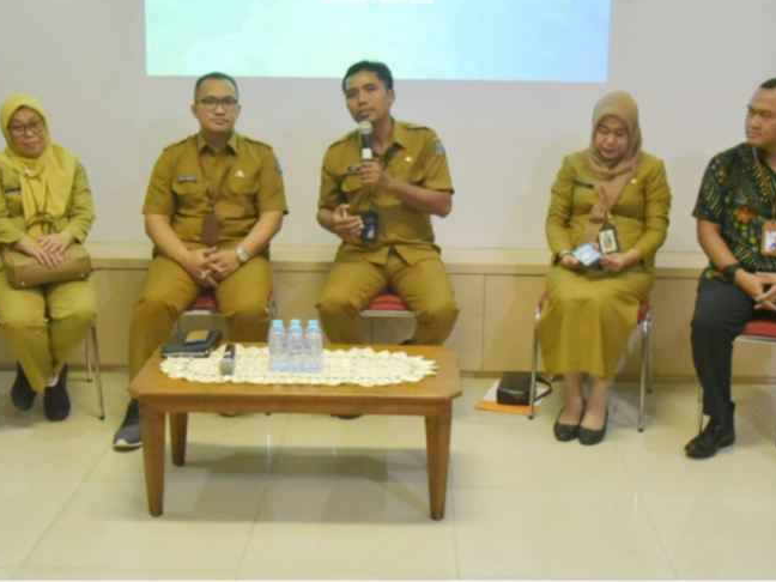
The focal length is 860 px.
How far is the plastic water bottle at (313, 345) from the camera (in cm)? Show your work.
Opposite edges: (313, 318), (313, 373)
Real size: about 17.9 cm
Apparent size = 373 - 318 = 55 px
Distance from the camera = focal length * real size / apparent size = 860 * 17.9 / 55 = 279.9 cm
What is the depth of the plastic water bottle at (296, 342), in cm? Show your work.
Opposite edges: (295, 318), (295, 373)
Real size: about 17.8 cm
Apparent size = 373 - 318 = 55 px
Distance from the camera = focal length * real size / apparent size = 860 * 17.8 / 55 = 278.3 cm
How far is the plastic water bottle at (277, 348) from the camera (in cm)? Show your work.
Opposite edges: (276, 318), (278, 372)
Real size: about 17.8 cm
Apparent size = sqrt((278 - 276)^2 + (372 - 318)^2) = 54 px
Distance from the camera = focal length * real size / apparent size = 860 * 17.8 / 54 = 283.5 cm
